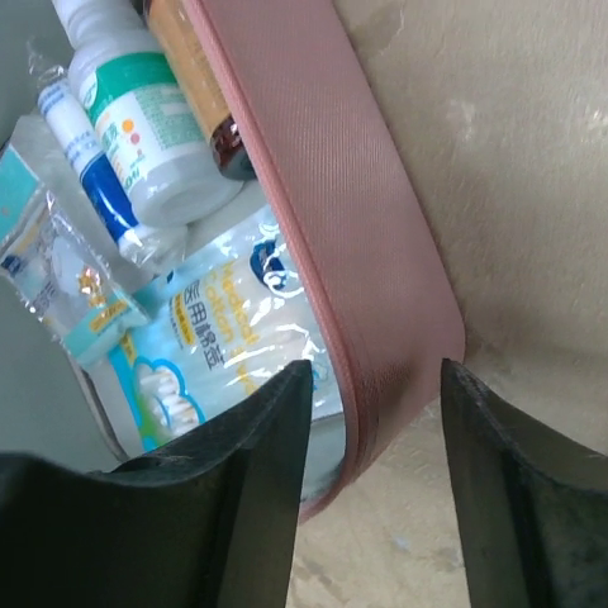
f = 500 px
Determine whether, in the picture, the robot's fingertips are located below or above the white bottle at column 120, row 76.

below

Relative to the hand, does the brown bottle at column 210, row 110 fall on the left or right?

left

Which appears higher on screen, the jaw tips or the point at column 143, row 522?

the jaw tips

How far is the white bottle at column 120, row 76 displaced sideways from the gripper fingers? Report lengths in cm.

left 9.5 cm

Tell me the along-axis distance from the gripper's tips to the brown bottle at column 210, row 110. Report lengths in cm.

about 7.7 cm

